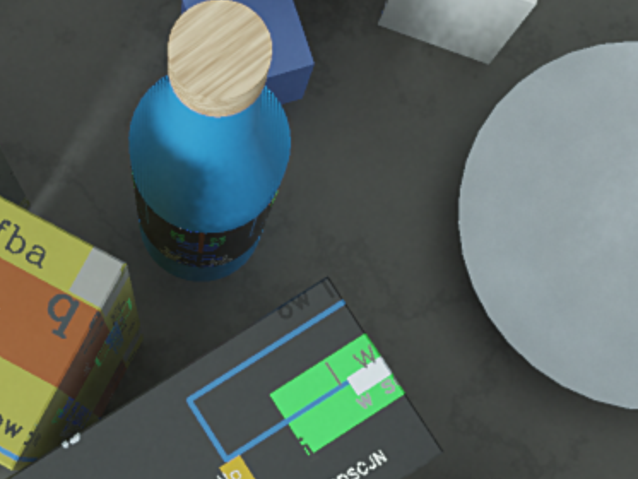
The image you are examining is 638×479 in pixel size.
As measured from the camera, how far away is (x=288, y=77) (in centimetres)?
53.2

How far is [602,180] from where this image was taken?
0.58 metres

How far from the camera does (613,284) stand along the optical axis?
0.57 metres

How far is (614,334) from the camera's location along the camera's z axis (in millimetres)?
562

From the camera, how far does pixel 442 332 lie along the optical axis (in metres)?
0.56

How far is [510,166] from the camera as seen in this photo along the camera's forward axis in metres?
0.57

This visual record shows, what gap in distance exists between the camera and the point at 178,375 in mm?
345

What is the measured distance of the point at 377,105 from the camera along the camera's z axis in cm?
57.6

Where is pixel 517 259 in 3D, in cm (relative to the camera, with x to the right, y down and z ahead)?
(9.4, 1.0, 56.0)

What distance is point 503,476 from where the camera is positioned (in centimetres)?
54.7
